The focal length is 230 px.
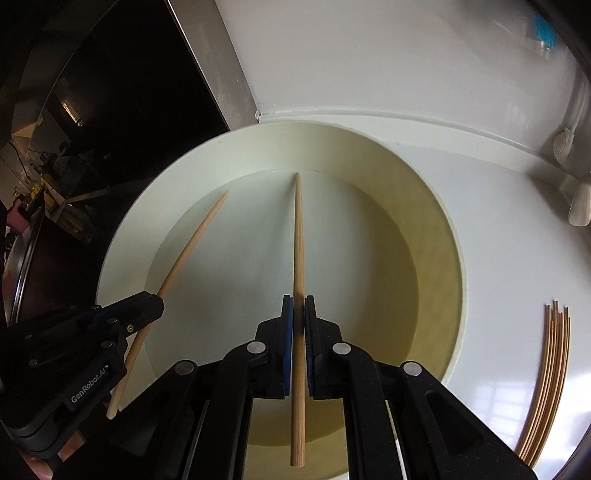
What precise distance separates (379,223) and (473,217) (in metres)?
0.125

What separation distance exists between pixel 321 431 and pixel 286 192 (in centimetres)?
20.5

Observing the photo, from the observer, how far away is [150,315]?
0.125 metres

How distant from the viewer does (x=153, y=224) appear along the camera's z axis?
20.7 cm

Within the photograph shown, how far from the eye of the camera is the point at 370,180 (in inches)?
7.09

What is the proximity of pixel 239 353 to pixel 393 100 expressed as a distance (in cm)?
29.6

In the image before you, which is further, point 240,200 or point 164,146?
point 164,146

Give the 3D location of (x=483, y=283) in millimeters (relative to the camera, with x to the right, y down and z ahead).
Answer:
(177, 32, 161)

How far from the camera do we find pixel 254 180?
231 millimetres

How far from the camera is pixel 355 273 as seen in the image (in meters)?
0.168

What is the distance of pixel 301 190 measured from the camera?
8.33 inches

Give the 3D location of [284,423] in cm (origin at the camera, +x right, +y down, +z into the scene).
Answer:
(-0.9, 12.2, 12.5)

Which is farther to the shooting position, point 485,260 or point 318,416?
point 485,260

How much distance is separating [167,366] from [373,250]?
202 mm

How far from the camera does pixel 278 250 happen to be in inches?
7.44

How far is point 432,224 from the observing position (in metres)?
0.127

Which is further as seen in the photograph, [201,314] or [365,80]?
[365,80]

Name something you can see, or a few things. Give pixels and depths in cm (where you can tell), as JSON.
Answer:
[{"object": "glossy white counter", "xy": [498, 229]}, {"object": "cream round basin", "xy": [122, 236], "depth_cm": 17.5}]
